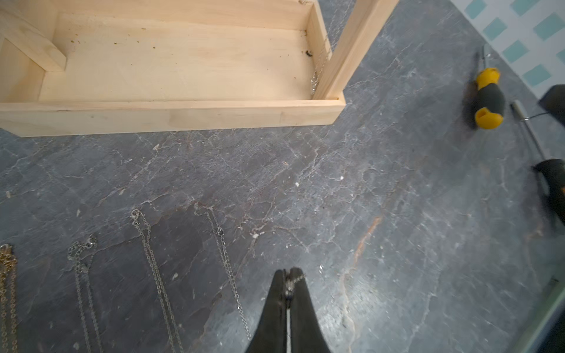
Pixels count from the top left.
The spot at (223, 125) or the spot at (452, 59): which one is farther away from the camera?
the spot at (452, 59)
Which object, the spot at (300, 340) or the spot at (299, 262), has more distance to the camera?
the spot at (299, 262)
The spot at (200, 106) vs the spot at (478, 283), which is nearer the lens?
the spot at (200, 106)
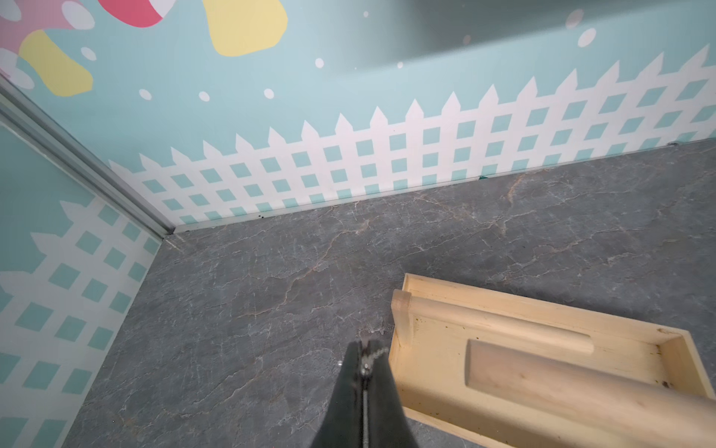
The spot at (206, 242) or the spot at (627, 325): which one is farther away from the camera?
the spot at (206, 242)
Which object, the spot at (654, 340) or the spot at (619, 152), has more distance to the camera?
the spot at (619, 152)
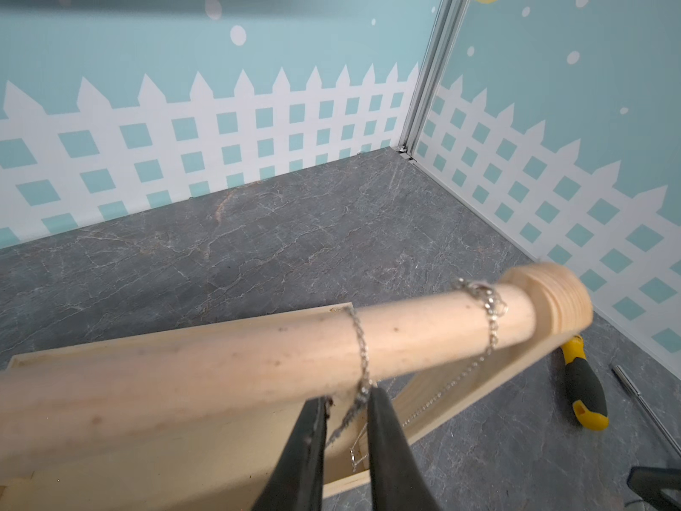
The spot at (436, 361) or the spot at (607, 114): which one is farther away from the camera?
the spot at (607, 114)
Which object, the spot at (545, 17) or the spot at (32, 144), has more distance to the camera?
the spot at (545, 17)
